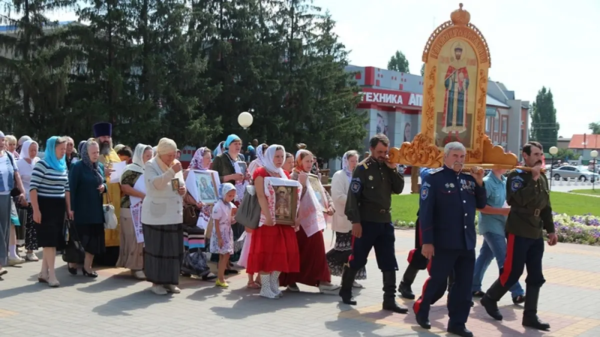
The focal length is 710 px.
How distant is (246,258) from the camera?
924 cm

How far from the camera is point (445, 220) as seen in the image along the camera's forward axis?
6816 millimetres

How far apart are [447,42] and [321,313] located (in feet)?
14.2

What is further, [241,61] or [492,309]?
[241,61]

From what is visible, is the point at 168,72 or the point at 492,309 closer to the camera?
the point at 492,309

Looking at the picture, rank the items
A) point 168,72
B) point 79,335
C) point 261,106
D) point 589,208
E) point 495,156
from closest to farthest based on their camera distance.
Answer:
point 79,335 < point 495,156 < point 589,208 < point 168,72 < point 261,106

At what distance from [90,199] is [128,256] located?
3.46 feet

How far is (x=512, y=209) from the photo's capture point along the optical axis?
749 cm

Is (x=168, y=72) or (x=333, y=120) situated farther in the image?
(x=333, y=120)

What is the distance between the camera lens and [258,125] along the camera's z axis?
38438 mm

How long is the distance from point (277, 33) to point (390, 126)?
19.3m

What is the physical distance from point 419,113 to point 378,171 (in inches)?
2108

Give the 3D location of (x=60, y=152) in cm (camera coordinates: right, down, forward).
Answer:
(-310, -21, 919)

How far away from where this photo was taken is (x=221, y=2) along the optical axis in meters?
37.0

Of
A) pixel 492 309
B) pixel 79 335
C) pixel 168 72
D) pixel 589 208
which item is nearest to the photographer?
pixel 79 335

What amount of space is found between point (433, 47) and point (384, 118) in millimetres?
46860

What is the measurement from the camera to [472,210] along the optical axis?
6.91 m

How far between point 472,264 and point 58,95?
2504 cm

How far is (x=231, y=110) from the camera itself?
37625 mm

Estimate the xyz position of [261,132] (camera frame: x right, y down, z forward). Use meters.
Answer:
(-2.05, -1.93, 38.09)

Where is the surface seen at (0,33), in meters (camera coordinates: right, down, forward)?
(-12.41, -5.59, 29.39)

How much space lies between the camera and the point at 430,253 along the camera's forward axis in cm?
679

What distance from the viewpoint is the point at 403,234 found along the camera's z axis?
53.7ft
